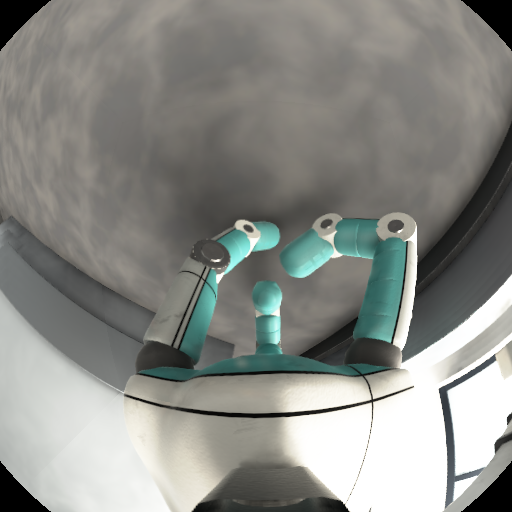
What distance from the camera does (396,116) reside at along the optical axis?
75 mm

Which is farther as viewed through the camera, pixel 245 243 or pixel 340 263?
pixel 340 263

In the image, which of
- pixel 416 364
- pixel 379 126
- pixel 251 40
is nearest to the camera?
pixel 251 40

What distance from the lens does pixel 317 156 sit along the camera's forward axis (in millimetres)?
102

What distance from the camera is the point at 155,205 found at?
0.449 ft

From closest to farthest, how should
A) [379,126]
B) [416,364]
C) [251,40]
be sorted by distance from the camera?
[251,40]
[379,126]
[416,364]

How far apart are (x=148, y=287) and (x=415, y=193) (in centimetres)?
27.1

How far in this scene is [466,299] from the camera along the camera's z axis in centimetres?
8.2

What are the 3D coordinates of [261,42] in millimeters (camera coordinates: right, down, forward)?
(3, -116, 62)

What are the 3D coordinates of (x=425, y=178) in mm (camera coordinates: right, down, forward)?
(116, -53, 93)

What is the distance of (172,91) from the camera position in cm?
8.3

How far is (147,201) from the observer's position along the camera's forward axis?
135 millimetres

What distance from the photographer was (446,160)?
8.0 cm

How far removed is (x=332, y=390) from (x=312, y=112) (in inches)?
4.71

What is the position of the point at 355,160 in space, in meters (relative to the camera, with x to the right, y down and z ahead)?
(0.060, -0.057, 0.099)

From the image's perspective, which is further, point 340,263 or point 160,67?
point 340,263

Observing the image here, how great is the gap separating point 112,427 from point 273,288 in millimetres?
232

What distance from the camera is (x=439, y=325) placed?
99 mm

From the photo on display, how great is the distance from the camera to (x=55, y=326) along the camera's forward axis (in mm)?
144

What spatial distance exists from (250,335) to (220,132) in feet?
0.726

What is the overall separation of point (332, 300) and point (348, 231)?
4.57 inches

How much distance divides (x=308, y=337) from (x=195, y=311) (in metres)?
0.201
